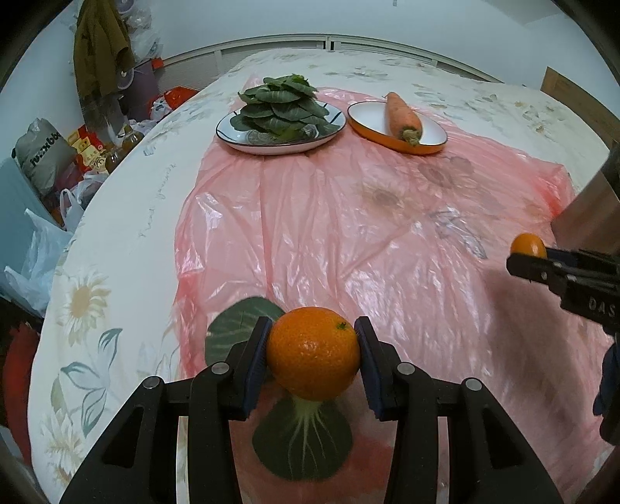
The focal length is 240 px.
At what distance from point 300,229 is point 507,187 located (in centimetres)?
33.8

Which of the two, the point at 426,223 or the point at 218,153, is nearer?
the point at 426,223

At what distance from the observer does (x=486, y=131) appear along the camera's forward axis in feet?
1.267

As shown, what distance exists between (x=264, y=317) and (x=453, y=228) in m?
0.206

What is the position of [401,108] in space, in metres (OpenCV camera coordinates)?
(0.137, -0.232, 0.288)

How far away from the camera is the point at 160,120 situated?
114.2cm

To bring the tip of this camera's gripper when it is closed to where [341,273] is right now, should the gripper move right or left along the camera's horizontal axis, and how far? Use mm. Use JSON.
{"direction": "right", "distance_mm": 23}

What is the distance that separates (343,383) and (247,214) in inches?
6.41

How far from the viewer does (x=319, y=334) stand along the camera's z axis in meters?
0.092

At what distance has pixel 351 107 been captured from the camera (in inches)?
13.38

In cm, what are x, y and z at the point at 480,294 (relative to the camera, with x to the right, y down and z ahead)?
(15.0, 2.9, 17.1)

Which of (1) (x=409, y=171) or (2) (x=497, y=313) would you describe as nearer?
(2) (x=497, y=313)

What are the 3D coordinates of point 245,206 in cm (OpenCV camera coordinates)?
(-6.1, -5.1, 20.9)

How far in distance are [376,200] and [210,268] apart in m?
0.167

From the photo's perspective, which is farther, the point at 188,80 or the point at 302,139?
the point at 188,80

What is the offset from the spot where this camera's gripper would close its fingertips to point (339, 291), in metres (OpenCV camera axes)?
(0.021, -0.013, 0.041)

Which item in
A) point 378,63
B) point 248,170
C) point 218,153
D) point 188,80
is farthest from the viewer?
point 188,80

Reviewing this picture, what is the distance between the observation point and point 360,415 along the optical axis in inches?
5.03

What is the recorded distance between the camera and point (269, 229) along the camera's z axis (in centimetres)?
19.7

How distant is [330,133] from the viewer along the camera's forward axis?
0.273 m

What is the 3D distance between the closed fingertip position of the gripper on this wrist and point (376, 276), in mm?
74

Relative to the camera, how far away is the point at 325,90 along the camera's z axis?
15.15 inches

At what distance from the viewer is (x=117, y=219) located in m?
0.222

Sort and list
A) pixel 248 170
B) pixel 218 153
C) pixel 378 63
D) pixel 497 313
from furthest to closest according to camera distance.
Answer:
pixel 378 63 > pixel 218 153 > pixel 248 170 > pixel 497 313

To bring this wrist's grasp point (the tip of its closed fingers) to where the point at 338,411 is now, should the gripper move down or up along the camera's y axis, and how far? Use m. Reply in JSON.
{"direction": "down", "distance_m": 0.060}

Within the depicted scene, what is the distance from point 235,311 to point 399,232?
0.504ft

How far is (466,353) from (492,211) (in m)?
0.196
